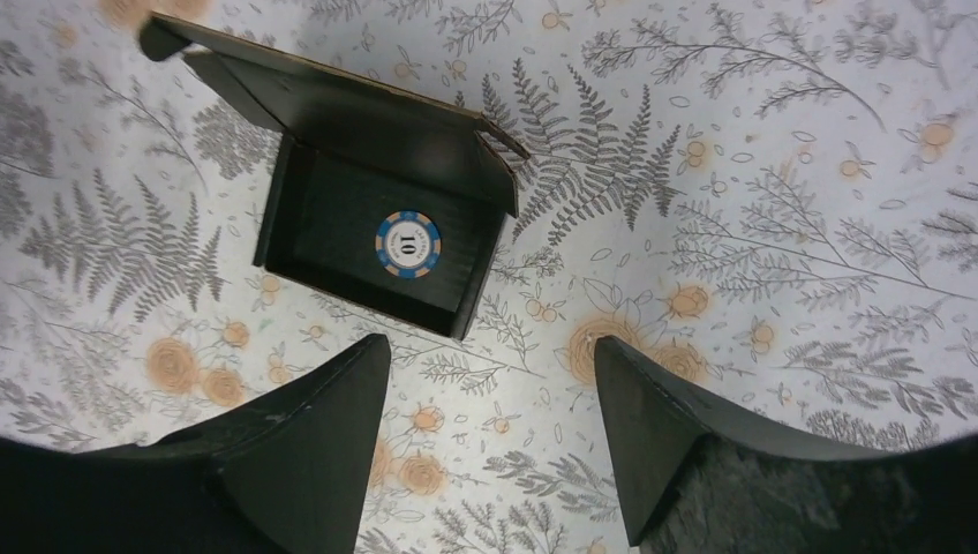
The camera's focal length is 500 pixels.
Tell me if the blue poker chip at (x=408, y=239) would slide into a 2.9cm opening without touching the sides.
Nope
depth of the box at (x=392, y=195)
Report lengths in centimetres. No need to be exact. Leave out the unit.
30
